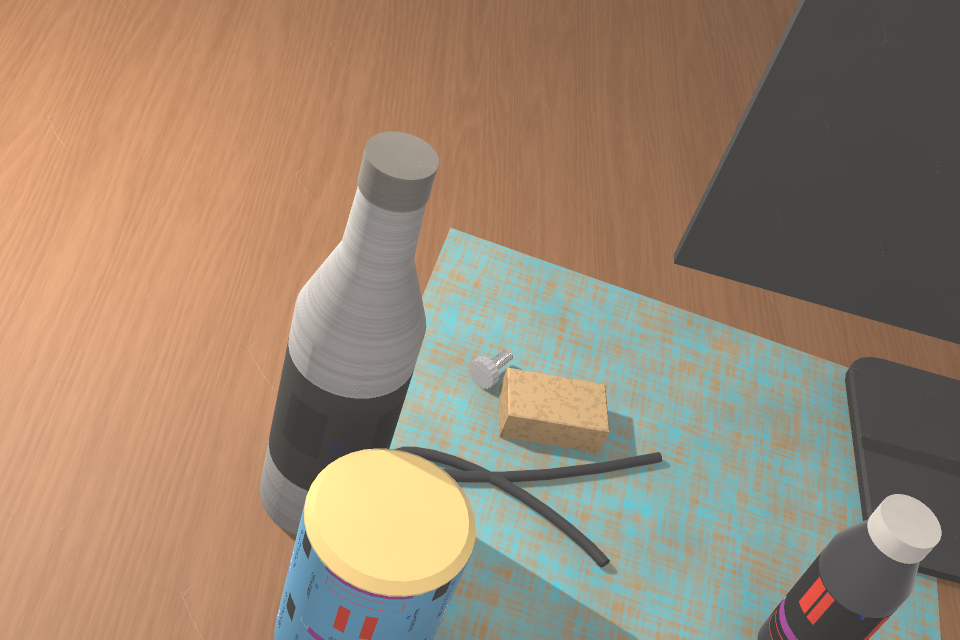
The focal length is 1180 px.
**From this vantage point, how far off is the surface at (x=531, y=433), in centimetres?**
68.4

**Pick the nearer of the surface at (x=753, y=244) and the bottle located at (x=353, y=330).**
bottle located at (x=353, y=330)

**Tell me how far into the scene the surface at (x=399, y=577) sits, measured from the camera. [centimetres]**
47.7

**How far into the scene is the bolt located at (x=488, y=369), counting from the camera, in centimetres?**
69.7

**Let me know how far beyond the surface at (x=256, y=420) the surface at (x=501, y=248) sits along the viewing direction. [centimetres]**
15.1

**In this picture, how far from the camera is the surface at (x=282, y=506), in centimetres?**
59.7

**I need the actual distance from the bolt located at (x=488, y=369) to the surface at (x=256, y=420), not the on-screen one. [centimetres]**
13.9

